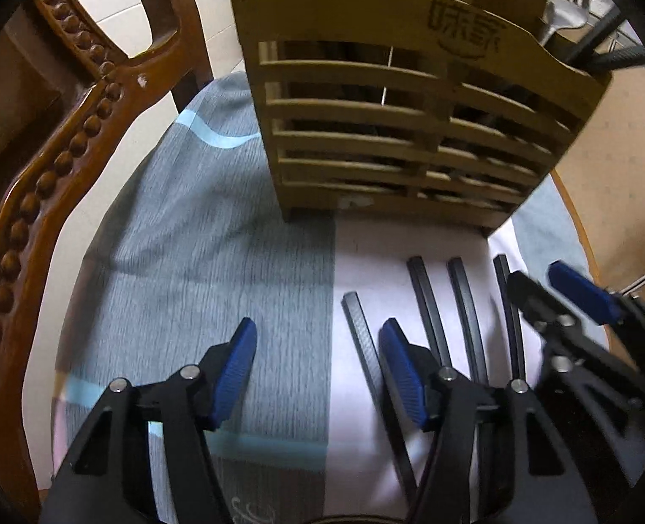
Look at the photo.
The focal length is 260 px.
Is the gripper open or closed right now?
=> Open
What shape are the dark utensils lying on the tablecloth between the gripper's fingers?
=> Long, thin and straight
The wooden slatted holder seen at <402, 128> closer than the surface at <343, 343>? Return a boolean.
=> true
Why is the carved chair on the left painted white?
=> The carved chair isn't white; it is brown.
